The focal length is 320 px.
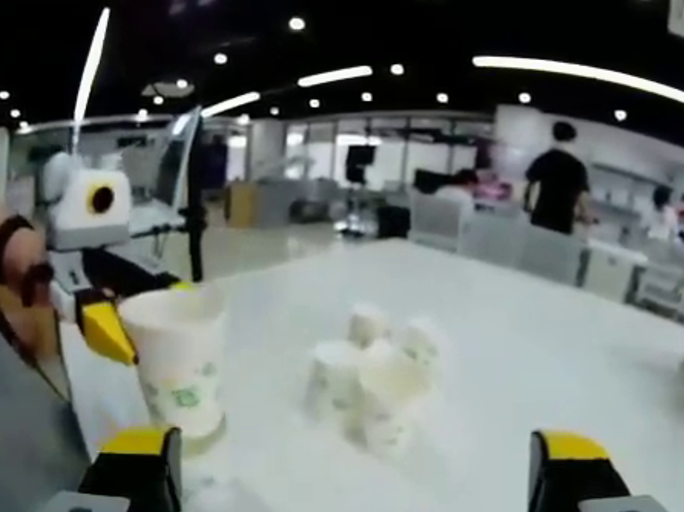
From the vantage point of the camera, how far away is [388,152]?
19.041 feet

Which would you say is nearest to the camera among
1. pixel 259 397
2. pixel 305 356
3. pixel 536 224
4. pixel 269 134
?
pixel 259 397

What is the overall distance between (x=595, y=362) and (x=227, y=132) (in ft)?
20.926

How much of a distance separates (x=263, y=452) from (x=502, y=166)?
3259 mm

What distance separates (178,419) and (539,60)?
3924 mm

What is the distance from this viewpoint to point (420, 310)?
2.072 feet

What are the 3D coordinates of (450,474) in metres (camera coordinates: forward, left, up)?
(0.245, -0.103, -0.205)

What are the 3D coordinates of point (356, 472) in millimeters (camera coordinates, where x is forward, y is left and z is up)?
(249, -12, -197)

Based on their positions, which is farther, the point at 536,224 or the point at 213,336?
the point at 536,224

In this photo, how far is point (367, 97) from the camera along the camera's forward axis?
18.173 feet

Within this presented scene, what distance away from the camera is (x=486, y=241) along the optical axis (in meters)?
1.117

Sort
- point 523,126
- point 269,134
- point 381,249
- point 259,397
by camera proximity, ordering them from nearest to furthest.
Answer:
point 259,397 < point 381,249 < point 523,126 < point 269,134

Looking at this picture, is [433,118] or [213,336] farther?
[433,118]

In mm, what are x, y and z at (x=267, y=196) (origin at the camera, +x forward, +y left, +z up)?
(5340, 1248, 1009)

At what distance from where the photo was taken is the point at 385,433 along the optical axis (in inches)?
10.19

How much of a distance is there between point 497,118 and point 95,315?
5.592 m

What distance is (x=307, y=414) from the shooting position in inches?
12.78

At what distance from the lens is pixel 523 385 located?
0.386 m

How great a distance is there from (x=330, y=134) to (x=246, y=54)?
2.378 metres

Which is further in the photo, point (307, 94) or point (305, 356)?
point (307, 94)

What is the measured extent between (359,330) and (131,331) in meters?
0.282

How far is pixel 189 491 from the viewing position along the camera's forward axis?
201 mm

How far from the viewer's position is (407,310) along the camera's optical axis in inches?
24.69
